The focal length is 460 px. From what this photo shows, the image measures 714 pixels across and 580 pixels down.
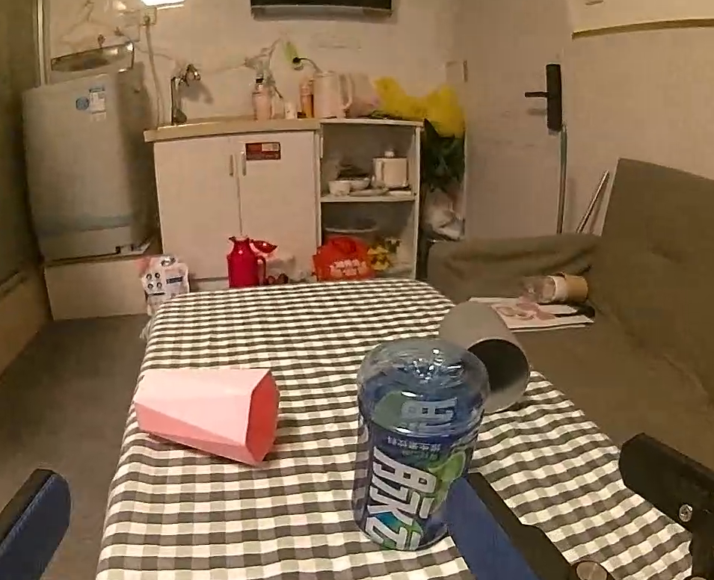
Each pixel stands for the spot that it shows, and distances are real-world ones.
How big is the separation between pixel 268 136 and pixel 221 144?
0.205 meters

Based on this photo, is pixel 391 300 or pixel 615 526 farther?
pixel 391 300

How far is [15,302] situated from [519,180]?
217.9 cm

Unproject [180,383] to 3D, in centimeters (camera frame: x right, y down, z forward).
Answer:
(-12.5, 6.6, 30.6)

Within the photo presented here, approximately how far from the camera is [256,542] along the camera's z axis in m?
0.240

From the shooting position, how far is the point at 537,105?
65.89 inches

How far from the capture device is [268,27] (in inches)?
83.20

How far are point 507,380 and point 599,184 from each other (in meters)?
1.263

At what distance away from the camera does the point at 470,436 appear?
0.227 metres

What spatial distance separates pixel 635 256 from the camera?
1.107 m

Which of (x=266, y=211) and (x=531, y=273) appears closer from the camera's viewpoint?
(x=531, y=273)

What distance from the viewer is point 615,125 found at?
4.163ft

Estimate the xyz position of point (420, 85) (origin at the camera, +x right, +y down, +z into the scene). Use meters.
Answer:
(0.397, -1.133, 2.379)

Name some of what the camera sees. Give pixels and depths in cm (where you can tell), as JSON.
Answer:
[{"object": "blue see-through plastic cup", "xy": [416, 446]}, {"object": "pink faceted cup", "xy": [211, 424], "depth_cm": 28.8}, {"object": "grey cup", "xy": [487, 356]}]

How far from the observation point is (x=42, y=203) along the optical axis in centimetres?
164.5

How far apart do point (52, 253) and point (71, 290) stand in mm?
194

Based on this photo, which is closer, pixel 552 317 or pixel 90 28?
pixel 552 317

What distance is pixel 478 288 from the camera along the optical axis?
4.115 feet
